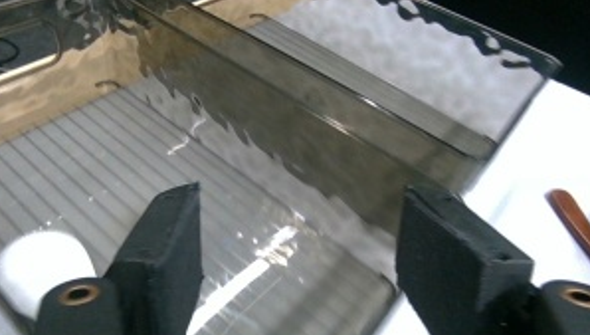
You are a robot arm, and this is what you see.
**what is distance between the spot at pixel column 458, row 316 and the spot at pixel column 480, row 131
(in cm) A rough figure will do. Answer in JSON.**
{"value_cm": 31}

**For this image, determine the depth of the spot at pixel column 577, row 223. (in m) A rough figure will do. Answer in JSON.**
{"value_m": 0.30}

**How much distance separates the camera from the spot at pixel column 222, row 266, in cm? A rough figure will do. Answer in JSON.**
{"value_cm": 23}

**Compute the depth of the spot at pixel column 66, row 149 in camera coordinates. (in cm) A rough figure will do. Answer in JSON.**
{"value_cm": 26}

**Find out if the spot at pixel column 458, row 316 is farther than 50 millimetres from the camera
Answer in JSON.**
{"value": true}

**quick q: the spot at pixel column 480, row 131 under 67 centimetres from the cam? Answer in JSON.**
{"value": true}

